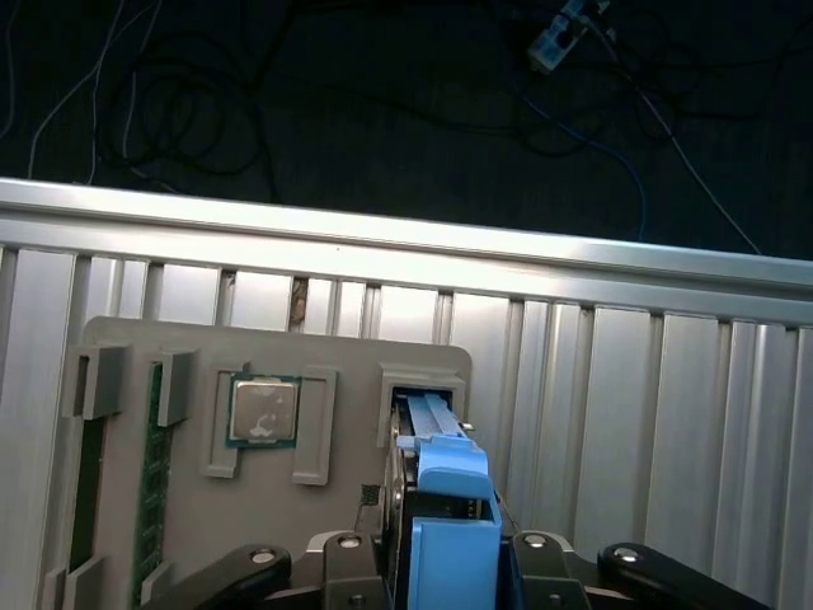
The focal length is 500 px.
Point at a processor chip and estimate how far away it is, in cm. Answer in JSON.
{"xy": [263, 400], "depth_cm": 25.3}
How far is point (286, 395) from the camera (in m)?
0.253
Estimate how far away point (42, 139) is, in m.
1.087
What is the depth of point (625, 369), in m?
0.278
